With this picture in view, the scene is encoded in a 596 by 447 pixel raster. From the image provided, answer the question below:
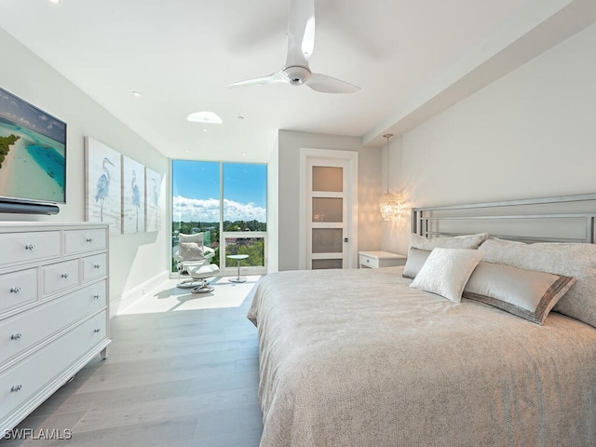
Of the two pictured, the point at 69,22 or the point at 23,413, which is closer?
the point at 23,413

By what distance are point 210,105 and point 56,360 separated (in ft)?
8.75

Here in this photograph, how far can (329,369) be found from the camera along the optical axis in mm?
899

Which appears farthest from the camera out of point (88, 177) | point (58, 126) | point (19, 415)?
point (88, 177)

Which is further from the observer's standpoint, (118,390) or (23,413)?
(118,390)

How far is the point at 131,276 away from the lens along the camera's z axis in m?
3.66

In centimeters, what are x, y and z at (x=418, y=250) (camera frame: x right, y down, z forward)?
(112, 25, 227)

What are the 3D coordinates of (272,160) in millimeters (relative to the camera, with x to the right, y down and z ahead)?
(-485, -1191, 4641)

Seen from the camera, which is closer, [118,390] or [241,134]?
[118,390]

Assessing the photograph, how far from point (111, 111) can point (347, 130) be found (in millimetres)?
3134

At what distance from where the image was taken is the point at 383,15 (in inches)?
63.7

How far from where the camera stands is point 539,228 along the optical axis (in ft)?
6.07

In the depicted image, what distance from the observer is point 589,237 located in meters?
1.51

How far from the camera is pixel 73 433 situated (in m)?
1.42

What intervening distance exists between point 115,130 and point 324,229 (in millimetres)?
3184

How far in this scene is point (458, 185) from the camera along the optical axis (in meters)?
2.56

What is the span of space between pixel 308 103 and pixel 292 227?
5.58 ft

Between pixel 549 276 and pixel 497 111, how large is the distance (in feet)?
5.07

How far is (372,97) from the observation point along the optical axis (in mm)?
2693

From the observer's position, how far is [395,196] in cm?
350

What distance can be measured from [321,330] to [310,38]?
5.43ft

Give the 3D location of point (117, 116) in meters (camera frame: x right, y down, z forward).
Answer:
(-2.35, -1.39, 3.20)

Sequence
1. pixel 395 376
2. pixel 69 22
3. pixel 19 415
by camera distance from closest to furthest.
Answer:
pixel 395 376
pixel 19 415
pixel 69 22
